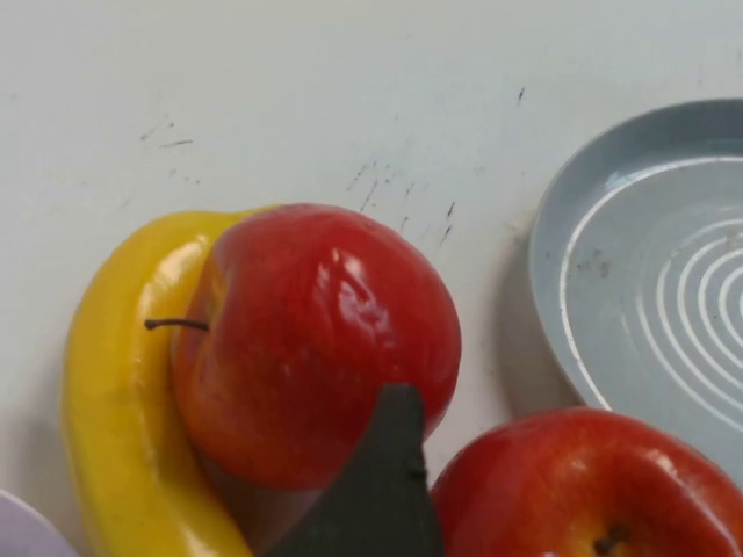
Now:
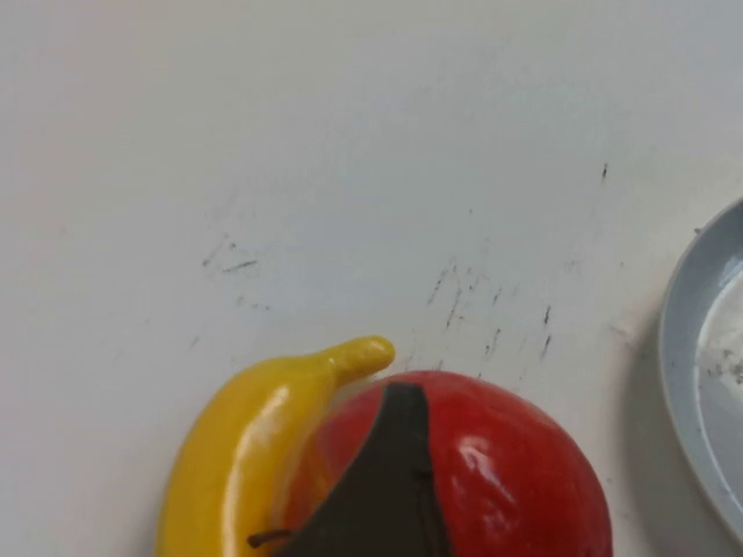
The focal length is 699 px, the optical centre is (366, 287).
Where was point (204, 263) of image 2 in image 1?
[142, 138]
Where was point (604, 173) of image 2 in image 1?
[520, 95]
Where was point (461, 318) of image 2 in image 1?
[374, 206]
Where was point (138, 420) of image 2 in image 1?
[64, 266]
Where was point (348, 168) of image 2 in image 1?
[289, 68]
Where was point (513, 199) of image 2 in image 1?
[436, 109]
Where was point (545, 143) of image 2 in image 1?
[472, 64]
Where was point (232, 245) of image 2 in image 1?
[171, 124]
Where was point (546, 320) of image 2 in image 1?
[449, 213]
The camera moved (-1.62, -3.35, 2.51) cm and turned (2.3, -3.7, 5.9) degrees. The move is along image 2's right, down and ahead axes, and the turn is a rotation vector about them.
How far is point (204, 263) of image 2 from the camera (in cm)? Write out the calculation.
Same point in image 1: (142, 138)
Lens distortion: small
With the camera's turn undone = (142, 138) rotated by (-2.3, 3.7, -5.9) degrees = (180, 190)
Shift in y = 190 - 263 = -73 px
Pixels from centre = 190 - 287 = -97 px
Depth = (focal length * move down - pixels from centre * move ahead) / shift = (699 * (-3.35) - (-97) * 2.51) / (-73) = (-2341.65 - (-243.47)) / (-73) = -2098.18 / (-73) = 28.7 cm
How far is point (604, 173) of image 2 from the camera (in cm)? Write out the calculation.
Same point in image 1: (520, 95)
Lens distortion: small
With the camera's turn undone = (520, 95) rotated by (-2.3, 3.7, -5.9) degrees = (547, 105)
Shift in y = 105 - 173 = -68 px
Pixels from centre = 105 - 287 = -182 px
Depth = (focal length * move down - pixels from centre * move ahead) / shift = (699 * (-3.35) - (-182) * 2.51) / (-68) = (-2341.65 - (-456.82)) / (-68) = -1884.83 / (-68) = 27.7 cm
